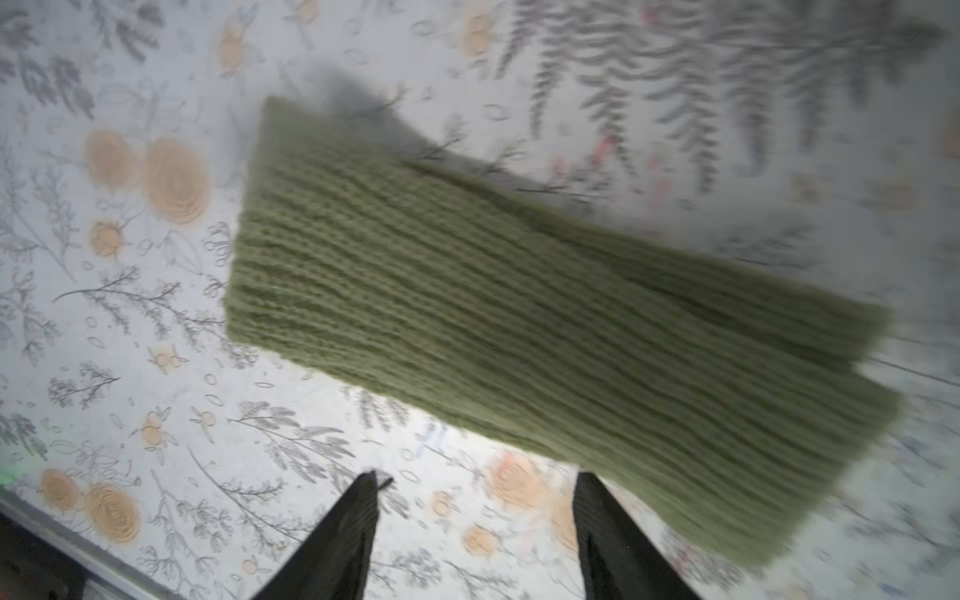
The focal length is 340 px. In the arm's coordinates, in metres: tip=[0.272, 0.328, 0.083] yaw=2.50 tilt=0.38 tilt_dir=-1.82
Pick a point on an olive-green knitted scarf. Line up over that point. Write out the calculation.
Olive-green knitted scarf: pixel (645, 361)
Where the gripper would land: (493, 422)
Offset right in the picture ~ 0.055 m
Offset up in the picture ~ 0.026 m
Picture right, in the arm's axes = (cos(yaw), sin(yaw)) = (cos(2.50), sin(2.50)) = (-0.801, 0.598)
Picture up, in the arm's axes = (-sin(yaw), cos(yaw)) = (-0.598, -0.801)
Move = offset right * picture right + offset up * picture up = 0.055 * (-0.801, 0.598) + 0.026 * (-0.598, -0.801) = (-0.060, 0.012) m
Goal = tip + move = (0.272, 0.328) + (-0.060, 0.012) = (0.212, 0.340) m
Distance to move = sqrt((-0.060)**2 + 0.012**2) = 0.061 m
Already lined up (within 0.02 m)? 0.061 >= 0.02, so no
